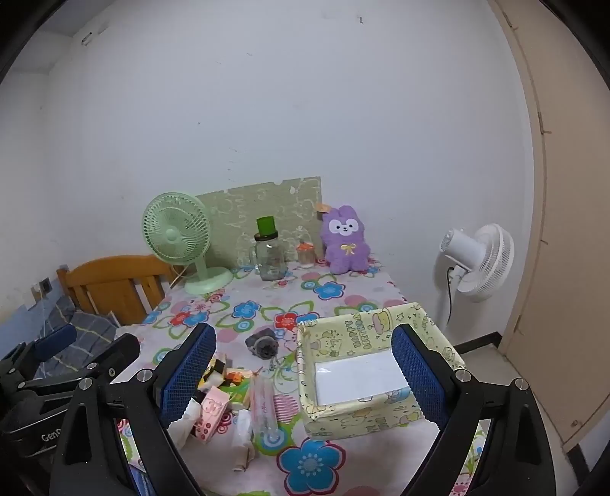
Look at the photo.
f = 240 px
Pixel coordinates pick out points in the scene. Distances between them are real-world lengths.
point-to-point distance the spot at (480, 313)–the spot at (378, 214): 834 millimeters
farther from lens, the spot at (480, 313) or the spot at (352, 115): The spot at (480, 313)
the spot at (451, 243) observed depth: 647 millimeters
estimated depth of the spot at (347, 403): 202 millimeters
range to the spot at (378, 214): 779 millimeters
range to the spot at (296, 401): 312 millimeters
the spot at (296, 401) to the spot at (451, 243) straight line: 650 millimeters
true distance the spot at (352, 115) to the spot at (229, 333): 736 millimeters
